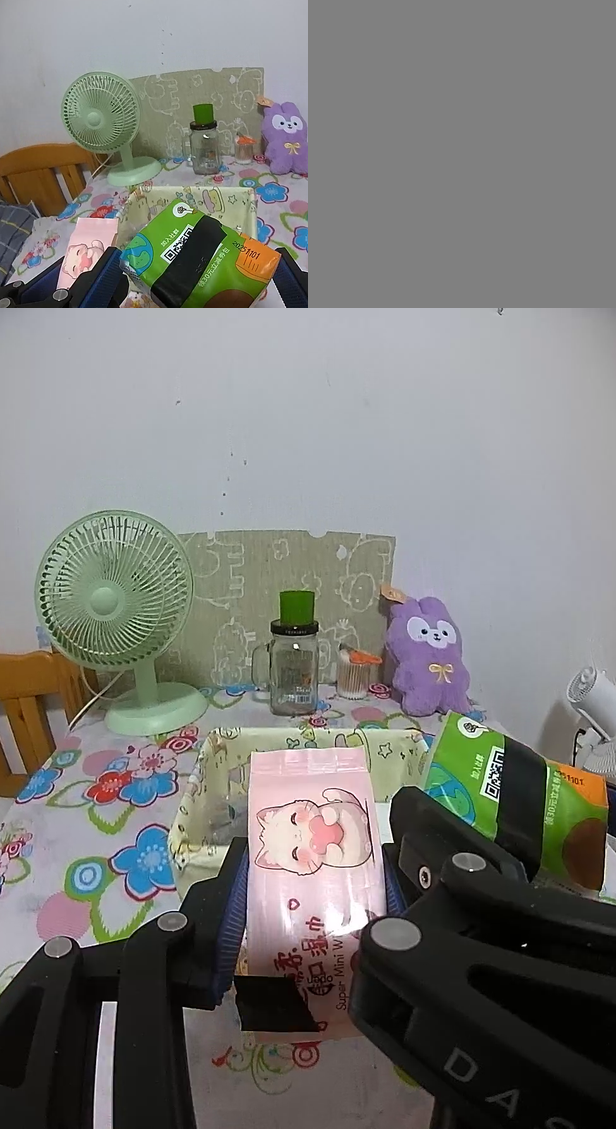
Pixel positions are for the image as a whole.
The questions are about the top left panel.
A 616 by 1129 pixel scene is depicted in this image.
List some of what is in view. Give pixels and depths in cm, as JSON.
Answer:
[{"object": "pink pack", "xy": [85, 250], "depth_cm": 12.5}, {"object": "basket", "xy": [251, 204], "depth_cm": 26.1}, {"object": "green desk fan", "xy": [103, 127], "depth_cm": 50.7}, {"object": "purple plush bunny", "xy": [287, 141], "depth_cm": 48.4}, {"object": "green tissue pack", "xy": [202, 268], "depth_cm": 8.7}]

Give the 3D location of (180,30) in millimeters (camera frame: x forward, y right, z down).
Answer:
(578, 61, -373)

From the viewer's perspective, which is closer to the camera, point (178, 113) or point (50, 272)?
point (50, 272)

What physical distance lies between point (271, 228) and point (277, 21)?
1.881ft

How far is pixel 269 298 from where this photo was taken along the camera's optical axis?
20.6cm

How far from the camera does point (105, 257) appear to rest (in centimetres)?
9.7

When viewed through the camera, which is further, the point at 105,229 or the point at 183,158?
the point at 183,158

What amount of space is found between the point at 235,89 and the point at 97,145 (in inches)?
16.47

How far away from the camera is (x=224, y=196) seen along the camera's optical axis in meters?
0.313

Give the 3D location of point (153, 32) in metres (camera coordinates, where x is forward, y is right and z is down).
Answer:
(0.601, -0.020, -0.379)

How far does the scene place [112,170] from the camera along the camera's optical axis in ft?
2.217

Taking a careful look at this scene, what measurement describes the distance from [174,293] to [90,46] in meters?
0.767

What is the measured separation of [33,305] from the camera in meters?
0.067

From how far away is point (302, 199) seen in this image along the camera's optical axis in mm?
380

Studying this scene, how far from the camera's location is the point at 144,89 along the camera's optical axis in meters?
0.679

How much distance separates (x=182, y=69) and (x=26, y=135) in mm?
727

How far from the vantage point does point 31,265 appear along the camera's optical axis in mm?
365

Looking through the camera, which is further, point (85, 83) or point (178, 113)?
point (178, 113)
